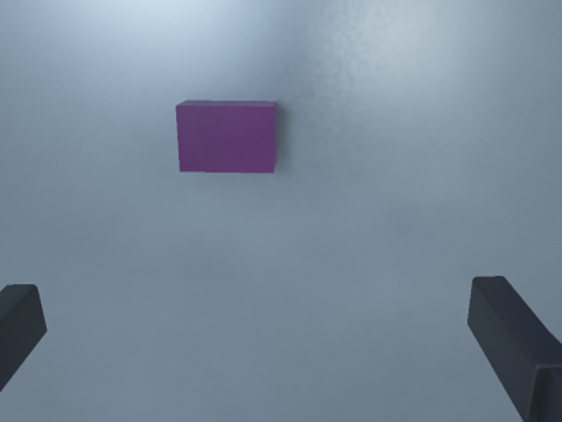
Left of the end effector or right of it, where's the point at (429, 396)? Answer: Right
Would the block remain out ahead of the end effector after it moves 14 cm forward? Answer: No
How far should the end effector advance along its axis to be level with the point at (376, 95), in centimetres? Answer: 8.2 cm
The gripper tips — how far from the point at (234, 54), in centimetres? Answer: 10.1 cm
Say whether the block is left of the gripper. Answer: Yes
